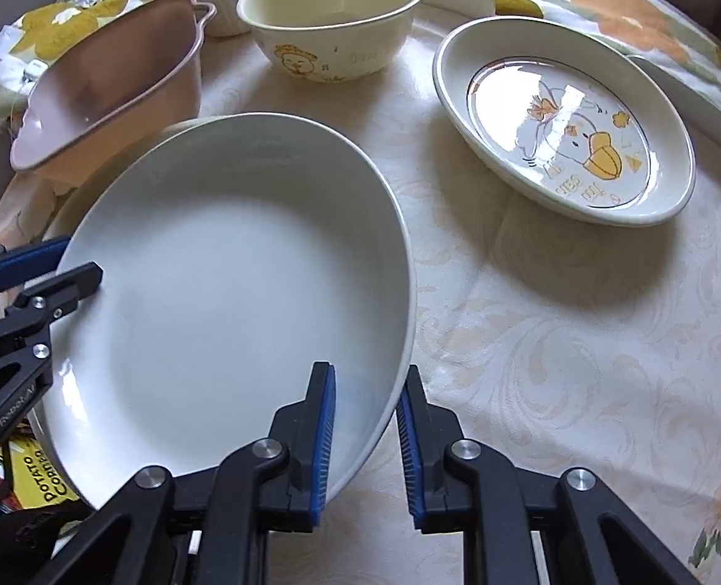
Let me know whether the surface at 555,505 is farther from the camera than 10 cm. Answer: no
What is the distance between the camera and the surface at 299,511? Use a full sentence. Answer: Along the camera's viewing axis, the surface at 299,511 is 6.6 cm out.
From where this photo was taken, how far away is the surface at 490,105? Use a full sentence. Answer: The distance between the lens and the surface at 490,105 is 19.5 cm.
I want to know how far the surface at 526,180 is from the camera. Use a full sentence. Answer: The distance from the camera to the surface at 526,180 is 15.4 cm.
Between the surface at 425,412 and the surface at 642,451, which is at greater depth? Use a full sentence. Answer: Between the surface at 642,451 and the surface at 425,412, the one that lies farther from the camera is the surface at 642,451.
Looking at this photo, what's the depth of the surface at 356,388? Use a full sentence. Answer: Relative to the camera, the surface at 356,388 sits at a depth of 13.5 cm.
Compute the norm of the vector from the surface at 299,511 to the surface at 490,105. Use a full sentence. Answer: The 3D distance between the surface at 299,511 and the surface at 490,105 comes to 21.8 cm.
